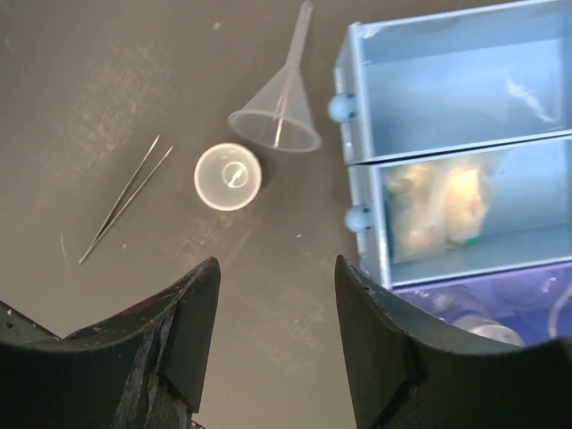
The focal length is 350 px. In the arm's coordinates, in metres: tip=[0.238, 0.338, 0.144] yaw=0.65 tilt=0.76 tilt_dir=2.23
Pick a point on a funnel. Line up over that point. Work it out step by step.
Funnel: at (274, 120)
Where the gripper would land: (281, 223)
Offset right in the picture ~ -0.006 m
Offset up in the picture ~ 0.080 m
Picture right, in the arm's axes = (cos(yaw), sin(yaw)) = (cos(0.65), sin(0.65)) = (0.796, 0.605)
Picture up, in the arm's axes = (-sin(yaw), cos(yaw)) = (-0.605, 0.796)
Move = offset right * picture right + offset up * picture up = -0.006 * (0.796, 0.605) + 0.080 * (-0.605, 0.796) = (-0.053, 0.060) m
Goal = tip + move = (0.238, 0.338) + (-0.053, 0.060) = (0.185, 0.398) m
Length of the move = sqrt((-0.053)**2 + 0.060**2) = 0.080 m
Lined up already (within 0.02 m)? 0.080 >= 0.02, so no
